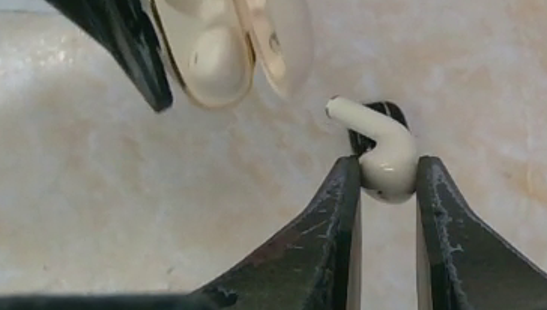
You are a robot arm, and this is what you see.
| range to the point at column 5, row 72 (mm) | 485 |
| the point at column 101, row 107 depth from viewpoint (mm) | 486 |
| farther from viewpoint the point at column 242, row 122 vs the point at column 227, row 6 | point at column 242, row 122 |
